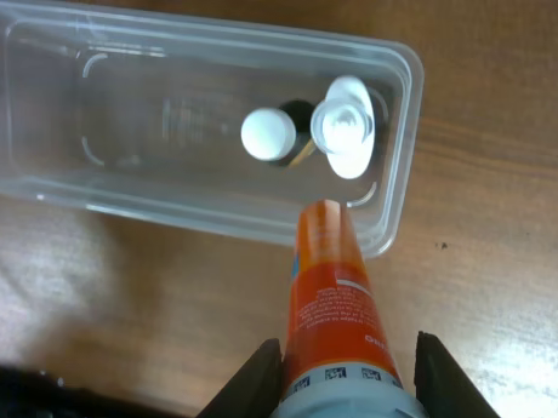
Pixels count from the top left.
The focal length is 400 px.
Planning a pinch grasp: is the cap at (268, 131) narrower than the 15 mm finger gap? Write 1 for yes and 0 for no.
0
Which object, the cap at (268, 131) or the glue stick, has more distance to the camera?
the cap
